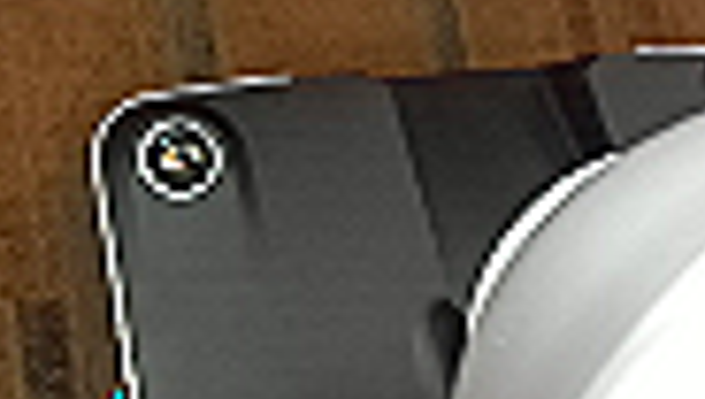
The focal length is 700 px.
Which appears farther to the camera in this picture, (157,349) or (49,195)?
(49,195)

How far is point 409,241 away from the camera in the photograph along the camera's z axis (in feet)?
1.645

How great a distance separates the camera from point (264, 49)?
31.88 inches

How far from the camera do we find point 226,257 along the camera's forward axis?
468 mm

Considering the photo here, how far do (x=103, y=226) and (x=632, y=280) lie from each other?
38.0cm

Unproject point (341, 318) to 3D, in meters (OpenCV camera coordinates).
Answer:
(-0.008, 0.081, 0.472)

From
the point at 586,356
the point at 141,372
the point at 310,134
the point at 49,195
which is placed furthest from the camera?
the point at 49,195

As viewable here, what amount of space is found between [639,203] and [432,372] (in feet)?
1.079

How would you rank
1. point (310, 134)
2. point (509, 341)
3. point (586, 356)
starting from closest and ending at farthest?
point (586, 356) → point (509, 341) → point (310, 134)

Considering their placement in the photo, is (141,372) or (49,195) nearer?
(141,372)

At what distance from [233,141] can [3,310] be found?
13.15 inches

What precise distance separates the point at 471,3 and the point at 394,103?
1.437ft

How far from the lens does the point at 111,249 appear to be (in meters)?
0.452

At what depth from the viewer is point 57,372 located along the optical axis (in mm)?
664

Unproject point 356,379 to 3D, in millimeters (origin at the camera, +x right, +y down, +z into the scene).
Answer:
(3, 120, 462)

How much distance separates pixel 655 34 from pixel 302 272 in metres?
0.799

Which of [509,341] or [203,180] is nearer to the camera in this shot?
[509,341]

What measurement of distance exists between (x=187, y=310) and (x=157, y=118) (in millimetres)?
132

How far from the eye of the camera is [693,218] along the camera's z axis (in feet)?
0.481

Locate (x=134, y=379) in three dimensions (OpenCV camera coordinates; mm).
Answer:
(-135, 112, 429)

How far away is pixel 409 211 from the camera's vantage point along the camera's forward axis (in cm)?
50.9

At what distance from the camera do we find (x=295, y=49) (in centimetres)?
82.5

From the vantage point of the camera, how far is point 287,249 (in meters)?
0.480
